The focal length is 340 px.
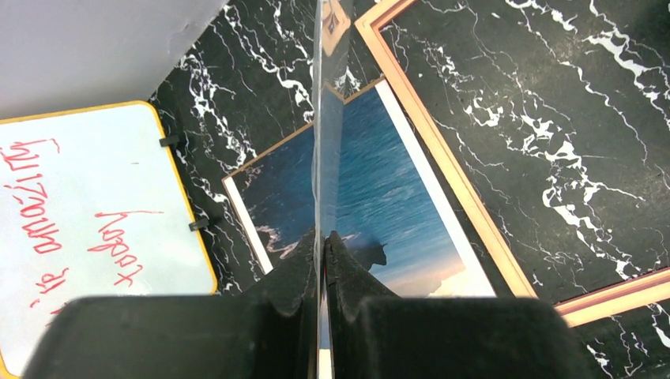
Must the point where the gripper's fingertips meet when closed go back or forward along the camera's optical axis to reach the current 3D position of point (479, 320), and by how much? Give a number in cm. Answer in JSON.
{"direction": "back", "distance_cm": 11.8}

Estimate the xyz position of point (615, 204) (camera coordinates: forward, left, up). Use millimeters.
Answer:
(360, -306, -12)

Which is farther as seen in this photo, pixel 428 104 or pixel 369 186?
pixel 369 186

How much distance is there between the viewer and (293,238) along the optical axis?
1.695 feet

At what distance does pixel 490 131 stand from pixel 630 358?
29.0cm

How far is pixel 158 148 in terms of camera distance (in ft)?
1.853

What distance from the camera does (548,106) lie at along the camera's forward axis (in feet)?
1.230

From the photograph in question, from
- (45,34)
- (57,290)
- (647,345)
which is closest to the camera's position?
(647,345)

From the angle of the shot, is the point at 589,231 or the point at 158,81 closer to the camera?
the point at 589,231

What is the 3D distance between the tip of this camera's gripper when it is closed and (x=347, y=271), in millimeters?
56

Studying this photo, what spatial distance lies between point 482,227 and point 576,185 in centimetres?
10.8

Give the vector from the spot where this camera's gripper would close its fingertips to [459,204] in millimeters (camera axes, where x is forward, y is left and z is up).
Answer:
(271, -164, 4)

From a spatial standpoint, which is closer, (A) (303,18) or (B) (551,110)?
(B) (551,110)

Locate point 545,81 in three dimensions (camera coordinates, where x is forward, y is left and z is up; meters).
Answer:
(0.374, -0.240, 0.123)

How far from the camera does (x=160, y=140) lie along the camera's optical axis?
1.849 feet

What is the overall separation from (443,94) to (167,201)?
0.447m

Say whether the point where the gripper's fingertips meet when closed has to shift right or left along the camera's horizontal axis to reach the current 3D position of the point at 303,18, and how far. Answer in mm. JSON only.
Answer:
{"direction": "left", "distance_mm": 33}

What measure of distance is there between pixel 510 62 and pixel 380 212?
0.768ft

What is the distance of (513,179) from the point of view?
0.396 metres

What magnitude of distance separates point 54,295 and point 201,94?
1.182 ft

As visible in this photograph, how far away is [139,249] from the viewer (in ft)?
1.706

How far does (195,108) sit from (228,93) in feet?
0.238

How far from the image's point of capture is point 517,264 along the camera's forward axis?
0.399 metres

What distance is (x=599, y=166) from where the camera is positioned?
14.25 inches

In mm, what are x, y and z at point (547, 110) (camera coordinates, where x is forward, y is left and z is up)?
(376, -244, 92)

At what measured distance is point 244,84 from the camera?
52.8 centimetres

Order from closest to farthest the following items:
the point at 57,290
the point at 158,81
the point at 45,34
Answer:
the point at 45,34
the point at 57,290
the point at 158,81
